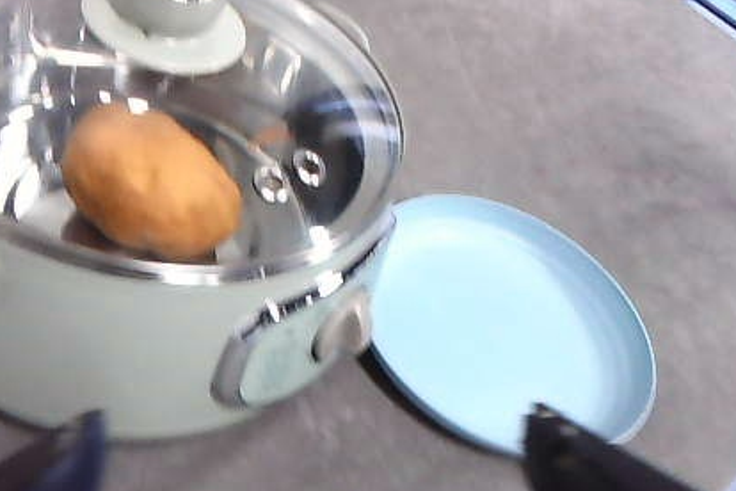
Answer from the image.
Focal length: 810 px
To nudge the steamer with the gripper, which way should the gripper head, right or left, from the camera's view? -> Left.
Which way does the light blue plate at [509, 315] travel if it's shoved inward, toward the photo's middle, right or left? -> Left.
